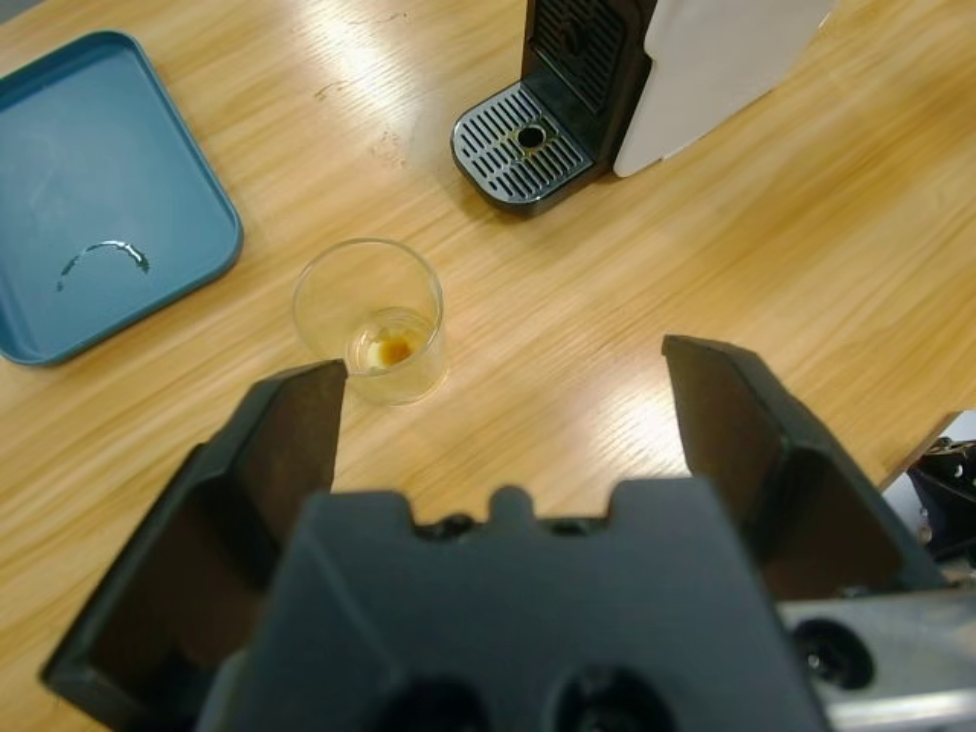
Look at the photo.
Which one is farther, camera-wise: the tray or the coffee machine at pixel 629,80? the tray
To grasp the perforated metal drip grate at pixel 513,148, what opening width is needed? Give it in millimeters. approximately 71 millimeters
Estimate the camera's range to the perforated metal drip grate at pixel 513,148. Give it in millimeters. approximately 308 millimeters
